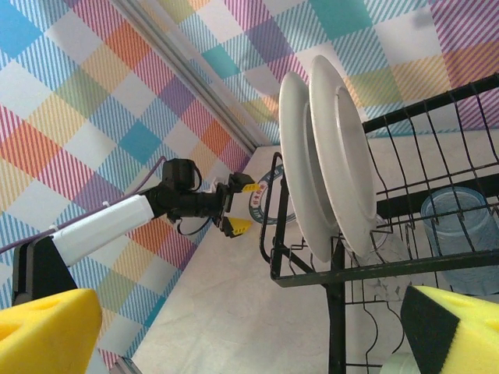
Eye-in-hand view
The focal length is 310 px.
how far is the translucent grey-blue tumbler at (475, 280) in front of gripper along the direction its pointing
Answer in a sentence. Projected onto the approach axis, the distance from the fingertips to the translucent grey-blue tumbler at (475, 280) comes to 23.5 cm.
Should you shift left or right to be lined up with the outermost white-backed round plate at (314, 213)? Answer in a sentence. The outermost white-backed round plate at (314, 213) lies to the gripper's right.
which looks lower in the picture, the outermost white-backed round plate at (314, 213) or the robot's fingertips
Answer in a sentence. In the picture, the robot's fingertips appear lower than the outermost white-backed round plate at (314, 213).
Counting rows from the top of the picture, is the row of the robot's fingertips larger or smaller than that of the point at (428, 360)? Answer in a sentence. The row number is smaller for the robot's fingertips.
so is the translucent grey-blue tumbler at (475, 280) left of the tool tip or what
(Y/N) N.
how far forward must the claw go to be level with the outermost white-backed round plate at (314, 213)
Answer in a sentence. The approach-axis offset between the TCP and the outermost white-backed round plate at (314, 213) is 16.5 cm.
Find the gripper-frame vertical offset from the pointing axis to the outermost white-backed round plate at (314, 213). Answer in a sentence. The gripper's vertical error to the outermost white-backed round plate at (314, 213), expressed in its own frame, is 6.7 cm down.
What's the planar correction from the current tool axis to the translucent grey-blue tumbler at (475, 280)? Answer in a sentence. To center the translucent grey-blue tumbler at (475, 280) on the tool axis, the gripper moves 29.7 cm right and 21.1 cm down.
